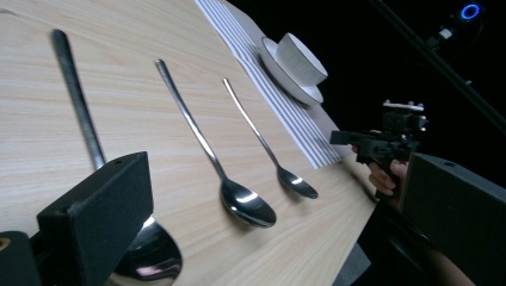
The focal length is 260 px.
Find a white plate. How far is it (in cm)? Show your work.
Location: (306, 93)
Endpoints: (261, 46), (315, 104)
Size in the image = √((315 - 261)² + (104 - 46)²) = 79 px
True size ≈ 15.0 cm
Distance = focal length · true size / size in the image = 260 · 15.0 / 79 = 49.4 cm
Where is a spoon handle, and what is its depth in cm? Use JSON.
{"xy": [160, 63], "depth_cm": 24.8}
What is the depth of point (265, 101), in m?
0.391
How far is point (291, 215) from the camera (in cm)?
24.7
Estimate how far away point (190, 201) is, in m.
0.171
